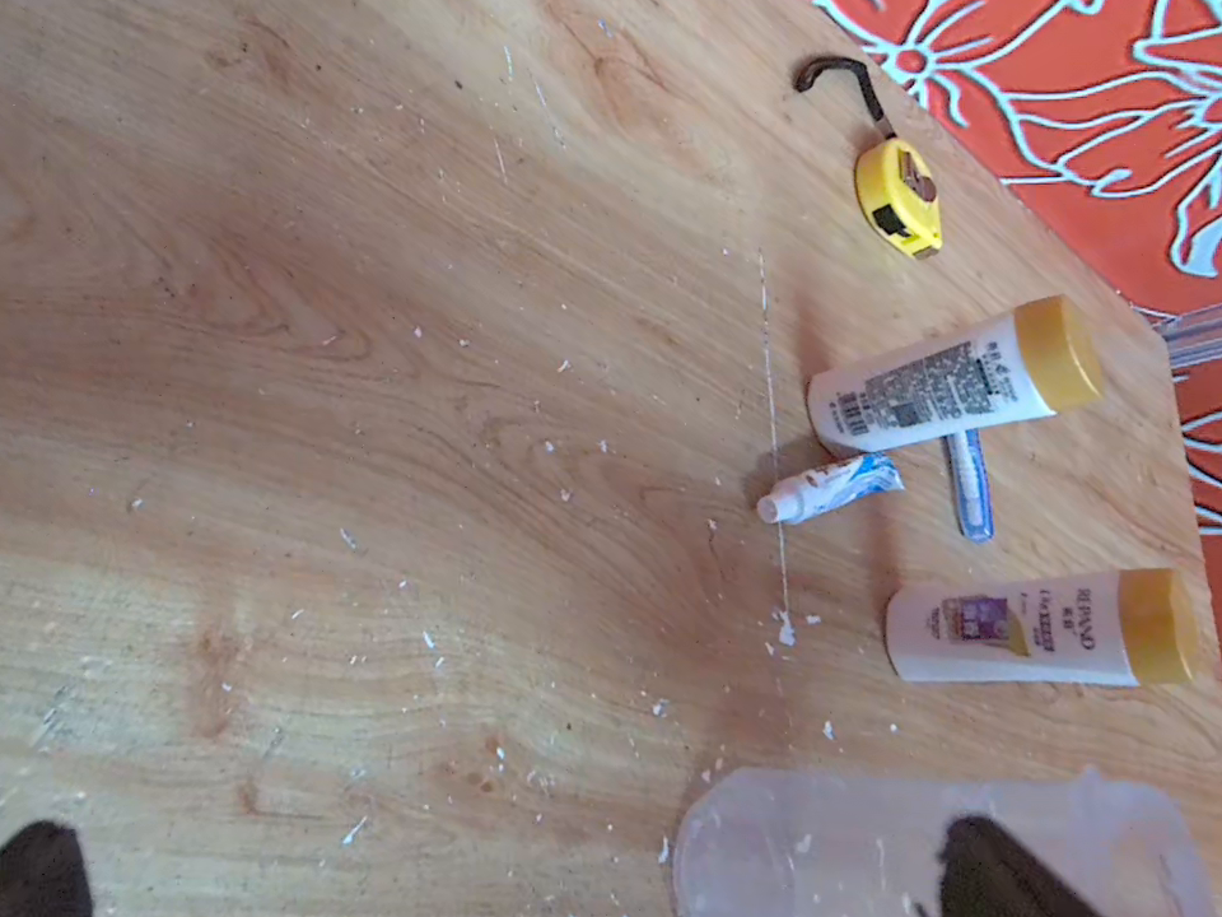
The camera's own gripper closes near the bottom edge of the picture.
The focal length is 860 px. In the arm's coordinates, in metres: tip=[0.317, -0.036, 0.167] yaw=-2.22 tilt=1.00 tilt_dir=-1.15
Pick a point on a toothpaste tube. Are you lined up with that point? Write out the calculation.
Toothpaste tube: at (828, 485)
Where the gripper would land, going straight down: (138, 787)
Error right in the picture ≈ 0.274 m
Error up in the picture ≈ 0.107 m
Picture right, in the arm's axes = (cos(yaw), sin(yaw)) = (cos(-2.22), sin(-2.22)) = (-0.605, -0.797)
Picture up, in the arm's axes = (-sin(yaw), cos(yaw)) = (0.797, -0.605)
Move = error right × picture right + error up × picture up = 0.274 × (-0.605, -0.797) + 0.107 × (0.797, -0.605) = (-0.080, -0.283) m
Target = tip + move = (0.317, -0.036) + (-0.080, -0.283) = (0.237, -0.319) m
Distance to move = √((-0.080)² + (-0.283)²) = 0.294 m
Lined up (within 0.02 m)? 0.294 ≥ 0.02, so no
